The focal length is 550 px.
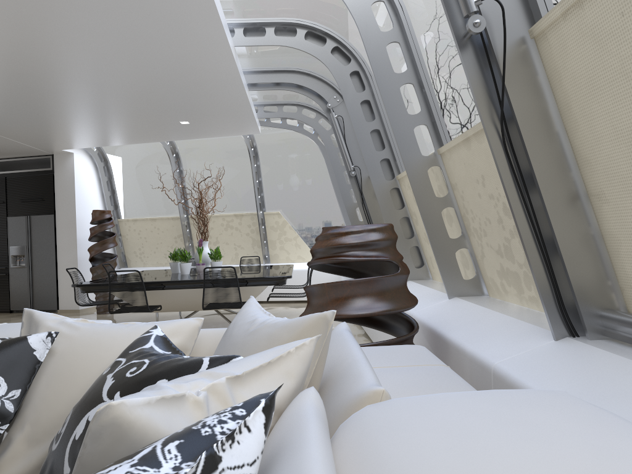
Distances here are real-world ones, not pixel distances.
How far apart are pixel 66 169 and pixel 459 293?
27.8 feet

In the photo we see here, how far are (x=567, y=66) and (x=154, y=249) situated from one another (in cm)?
1009

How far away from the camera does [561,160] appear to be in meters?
2.10

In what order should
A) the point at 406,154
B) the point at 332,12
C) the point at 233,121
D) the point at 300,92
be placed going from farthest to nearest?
the point at 233,121 > the point at 300,92 > the point at 332,12 > the point at 406,154

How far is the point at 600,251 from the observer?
2.10 meters

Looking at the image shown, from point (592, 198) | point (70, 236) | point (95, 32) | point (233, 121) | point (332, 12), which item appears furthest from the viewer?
point (70, 236)

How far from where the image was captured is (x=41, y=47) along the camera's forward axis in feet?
15.5

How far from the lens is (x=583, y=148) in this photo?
1.99 meters

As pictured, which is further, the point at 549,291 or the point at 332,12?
the point at 332,12

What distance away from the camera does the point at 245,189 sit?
10.4 metres

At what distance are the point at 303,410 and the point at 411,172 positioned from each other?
2911 mm

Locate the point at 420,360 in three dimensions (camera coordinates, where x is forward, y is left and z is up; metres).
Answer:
(2.10, -0.40, -0.48)

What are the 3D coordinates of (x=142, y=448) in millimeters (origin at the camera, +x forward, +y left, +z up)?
(715, 226, -276)

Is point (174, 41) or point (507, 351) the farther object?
point (174, 41)

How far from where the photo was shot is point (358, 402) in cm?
113

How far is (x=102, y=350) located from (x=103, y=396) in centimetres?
39

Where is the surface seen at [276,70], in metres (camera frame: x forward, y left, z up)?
(6.65, 0.48, 2.02)

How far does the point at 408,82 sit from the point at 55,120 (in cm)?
554

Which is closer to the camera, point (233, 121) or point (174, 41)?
point (174, 41)

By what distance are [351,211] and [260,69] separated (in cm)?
266

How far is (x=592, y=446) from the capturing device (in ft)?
2.53

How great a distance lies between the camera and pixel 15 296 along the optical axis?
10.2 meters

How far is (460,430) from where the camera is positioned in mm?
860
